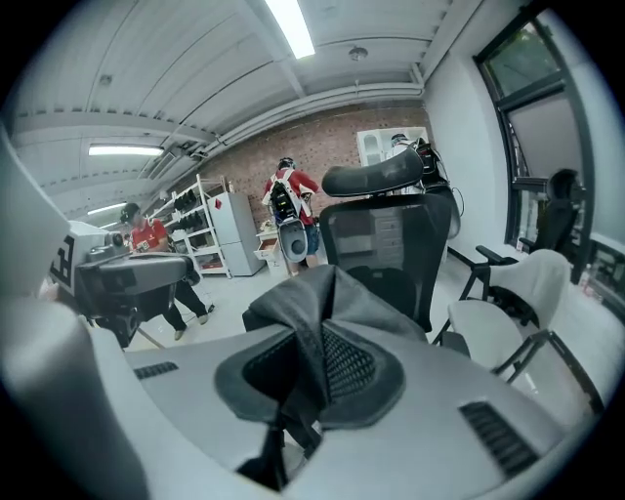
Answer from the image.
Tell me whether the spot at pixel (441, 252) is closer to the camera than the spot at pixel (231, 223).
(A) No (B) Yes
B
For this photo, is the spot at pixel (402, 181) or the spot at pixel (229, 272) closer to the camera?
(A) the spot at pixel (402, 181) (B) the spot at pixel (229, 272)
A
Which is farther away in this picture, the spot at pixel (404, 157) or the spot at pixel (277, 270)?
(A) the spot at pixel (404, 157) (B) the spot at pixel (277, 270)
B
At what distance from the camera does the spot at pixel (210, 169) appear?
(A) 8.3 ft (B) 39.0 ft (C) 17.9 ft
A
